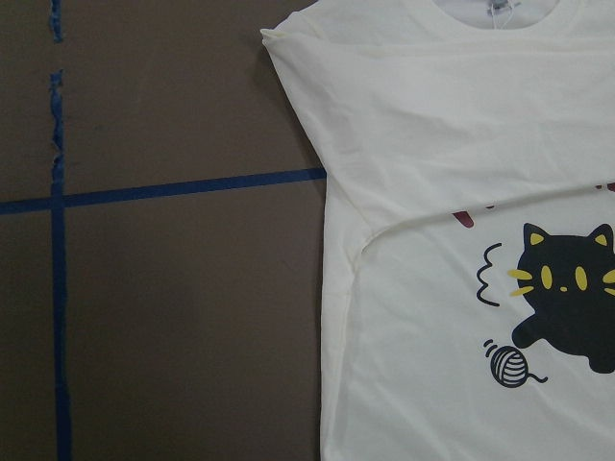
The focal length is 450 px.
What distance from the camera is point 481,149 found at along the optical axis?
384 millimetres

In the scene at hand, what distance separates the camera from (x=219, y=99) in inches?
15.04

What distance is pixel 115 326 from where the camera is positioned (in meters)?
0.329

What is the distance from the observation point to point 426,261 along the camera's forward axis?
36.1cm

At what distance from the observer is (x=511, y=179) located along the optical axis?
38.2cm

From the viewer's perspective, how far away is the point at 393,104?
0.392 metres

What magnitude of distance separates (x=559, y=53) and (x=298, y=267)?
32.3 cm

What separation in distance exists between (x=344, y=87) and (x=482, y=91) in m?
0.125

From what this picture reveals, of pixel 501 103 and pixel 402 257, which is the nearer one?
pixel 402 257

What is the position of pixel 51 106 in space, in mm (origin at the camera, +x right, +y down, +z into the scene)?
(-211, -105, 367)

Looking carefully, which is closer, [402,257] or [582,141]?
[402,257]

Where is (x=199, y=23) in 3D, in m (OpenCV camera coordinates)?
(-0.097, -0.187, 0.399)

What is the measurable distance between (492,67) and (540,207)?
0.138 meters

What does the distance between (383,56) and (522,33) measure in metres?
0.141

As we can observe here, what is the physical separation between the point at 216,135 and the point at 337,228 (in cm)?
12.7

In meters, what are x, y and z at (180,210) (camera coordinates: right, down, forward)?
(-0.101, -0.018, 0.355)

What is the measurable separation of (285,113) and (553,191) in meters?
0.238

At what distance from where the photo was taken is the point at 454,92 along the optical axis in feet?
1.309

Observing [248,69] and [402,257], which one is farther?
[248,69]

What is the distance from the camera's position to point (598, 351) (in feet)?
1.165

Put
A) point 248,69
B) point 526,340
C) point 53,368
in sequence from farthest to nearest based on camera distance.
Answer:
point 248,69 > point 526,340 > point 53,368

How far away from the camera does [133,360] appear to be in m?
0.324

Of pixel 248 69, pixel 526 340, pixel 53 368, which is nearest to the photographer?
pixel 53 368
